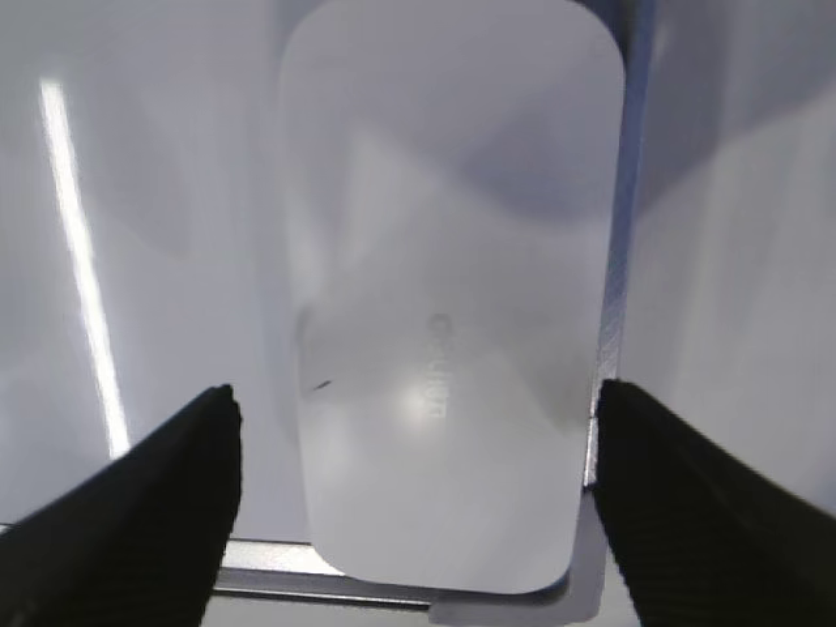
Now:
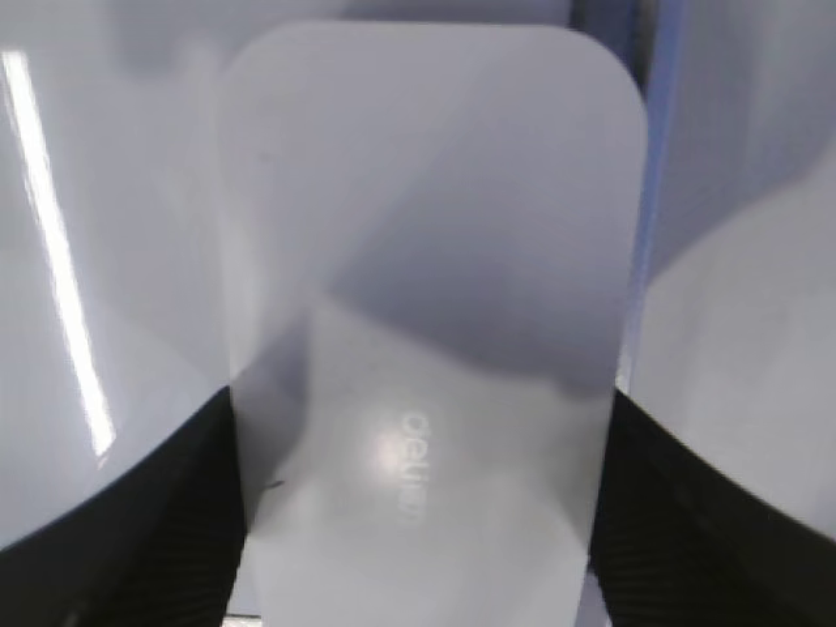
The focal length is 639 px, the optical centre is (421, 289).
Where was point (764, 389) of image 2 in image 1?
[747, 333]
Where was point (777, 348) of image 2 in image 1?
[757, 295]
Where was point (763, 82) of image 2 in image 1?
[735, 60]
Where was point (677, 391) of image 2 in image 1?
[669, 335]
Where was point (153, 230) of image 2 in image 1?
[224, 185]
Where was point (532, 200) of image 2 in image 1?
[540, 135]
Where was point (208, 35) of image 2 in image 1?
[278, 20]
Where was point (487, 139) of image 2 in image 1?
[505, 85]
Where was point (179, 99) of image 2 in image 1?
[252, 73]
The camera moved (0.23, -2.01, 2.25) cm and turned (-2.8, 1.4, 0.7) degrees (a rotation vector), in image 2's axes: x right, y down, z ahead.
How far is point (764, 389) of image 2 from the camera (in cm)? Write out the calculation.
Match in image 1: (747, 333)
Lens distortion: small
With the camera's turn undone = (747, 333) rotated by (2.8, -1.4, -0.7) degrees = (727, 298)
Disparity in y = 298 - 389 = -91 px
Pixels from centre = 298 - 289 = 9 px
Depth = (focal length × move down - pixels from centre × move ahead) / disparity = (639 × (-2.01) - 9 × 2.25) / (-91) = (-1284.39 - 20.25) / (-91) = -1304.64 / (-91) = 14.3 cm
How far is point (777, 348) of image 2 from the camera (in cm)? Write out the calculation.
Match in image 1: (757, 295)
Lens distortion: small
With the camera's turn undone = (757, 295) rotated by (2.8, -1.4, -0.7) degrees = (737, 260)
Disparity in y = 260 - 348 = -88 px
Pixels from centre = 260 - 289 = -29 px
Depth = (focal length × move down - pixels from centre × move ahead) / disparity = (639 × (-2.01) - (-29) × 2.25) / (-88) = (-1284.39 - (-65.25)) / (-88) = -1219.14 / (-88) = 13.9 cm
